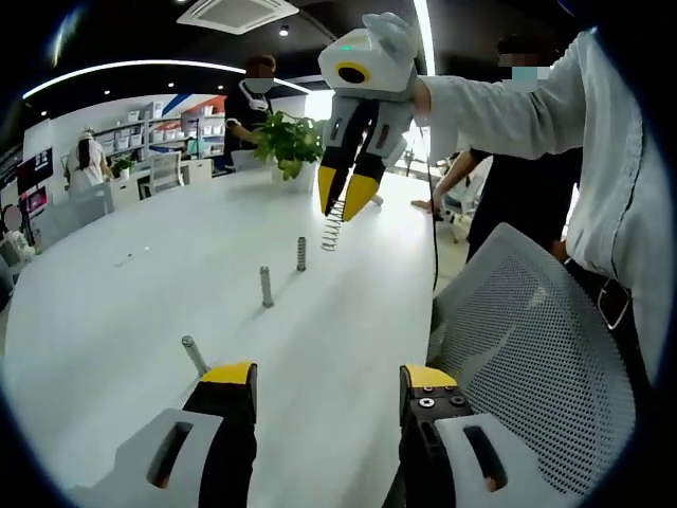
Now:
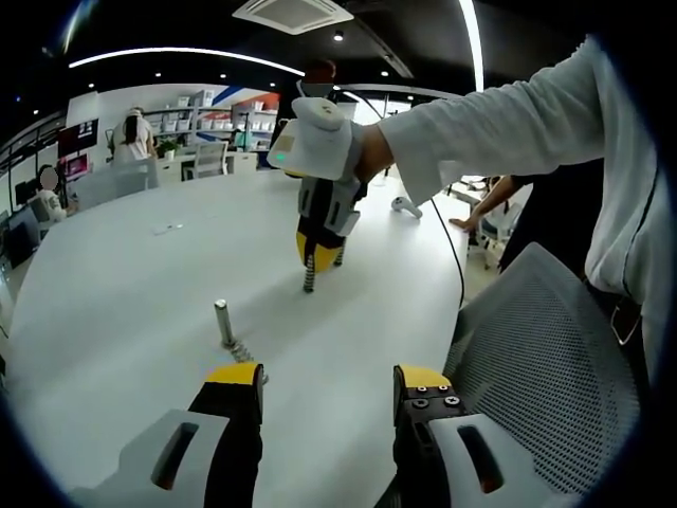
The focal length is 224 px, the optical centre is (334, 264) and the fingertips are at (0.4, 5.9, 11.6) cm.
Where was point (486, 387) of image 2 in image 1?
[468, 374]
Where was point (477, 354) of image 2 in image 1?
[456, 340]
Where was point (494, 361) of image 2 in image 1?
[474, 347]
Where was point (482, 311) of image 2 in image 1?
[458, 296]
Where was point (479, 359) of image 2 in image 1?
[459, 345]
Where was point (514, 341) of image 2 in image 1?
[494, 325]
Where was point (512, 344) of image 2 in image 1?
[492, 329]
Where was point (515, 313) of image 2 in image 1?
[492, 297]
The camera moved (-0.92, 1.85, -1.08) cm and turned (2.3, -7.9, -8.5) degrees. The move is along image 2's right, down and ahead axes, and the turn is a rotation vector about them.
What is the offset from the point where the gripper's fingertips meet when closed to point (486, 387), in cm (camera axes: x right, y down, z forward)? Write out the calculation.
Same point in image 1: (468, 374)
Lens distortion: large, but it mostly cancels out here
Corrected for the turn = (468, 374) rotated by (-2.3, 7.9, 8.5) degrees = (496, 420)
Shift in y = 420 - 387 = 33 px
Pixels from centre = 420 - 264 = 156 px
Depth = (focal length * move down - pixels from centre * move ahead) / shift = (224 * 1.85 - 156 * (-1.08)) / 33 = (414.4 - (-168.48)) / 33 = 582.88 / 33 = 17.7 cm
Right of the camera ~ 16.8 cm
Down from the camera ~ 13.7 cm
From the fingertips = (right, down, depth) - fingertips = (16.8, 13.7, 17.7) - (0.4, 5.9, 11.6) = (16.4, 7.8, 6.1) cm
Between the fingers? no
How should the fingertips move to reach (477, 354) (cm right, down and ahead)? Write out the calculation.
Same point in image 1: (456, 340)
Lens distortion: too large to triangulate
Depth by eye ~ 22.5 cm
Right of the camera ~ 18.2 cm
Down from the camera ~ 11.4 cm
From the fingertips = (right, down, depth) - fingertips = (18.2, 11.4, 22.5) - (0.4, 5.9, 11.6) = (17.8, 5.5, 10.9) cm
Between the fingers? no
